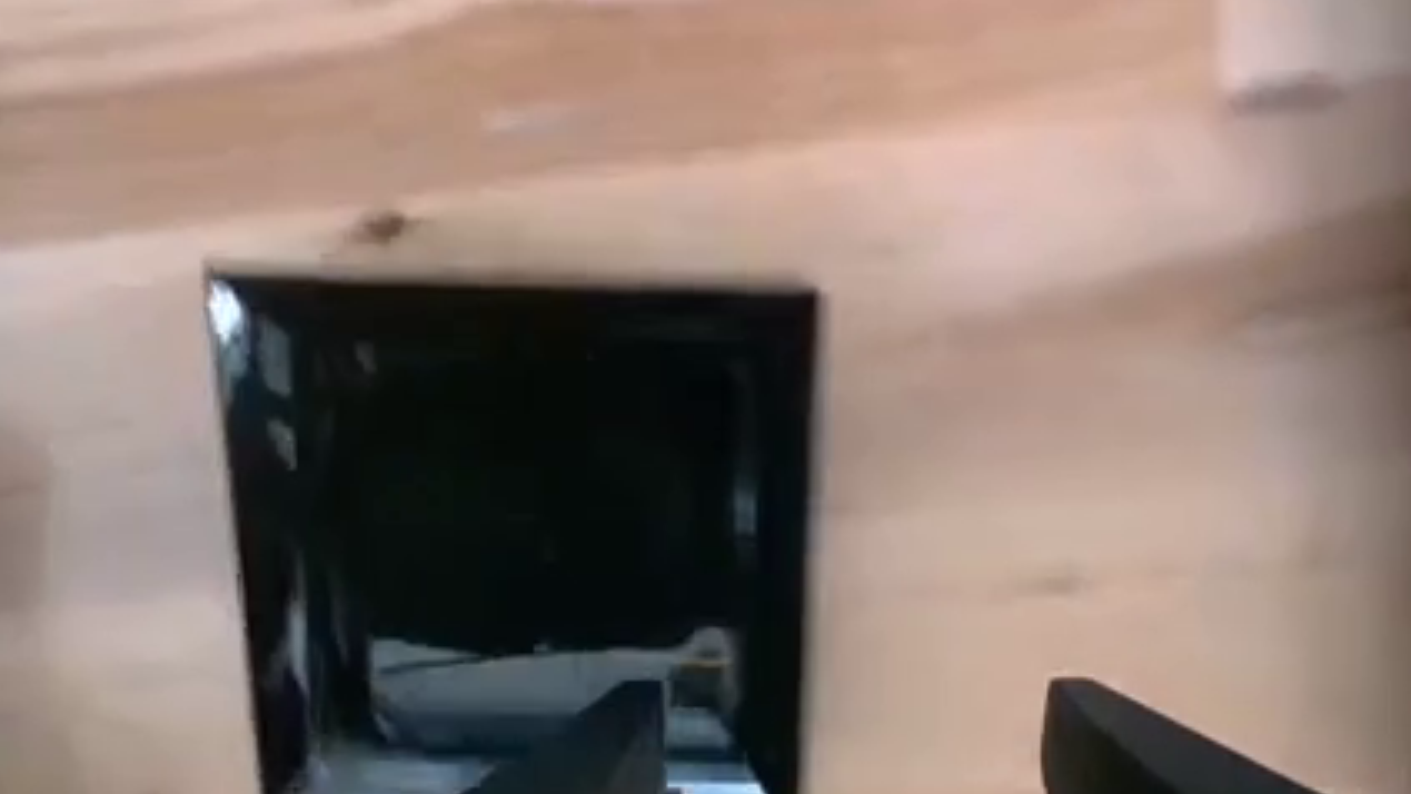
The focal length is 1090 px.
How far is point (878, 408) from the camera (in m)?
0.13
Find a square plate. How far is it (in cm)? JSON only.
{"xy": [532, 552], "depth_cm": 13.3}
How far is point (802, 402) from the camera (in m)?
0.13
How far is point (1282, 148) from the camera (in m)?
0.12
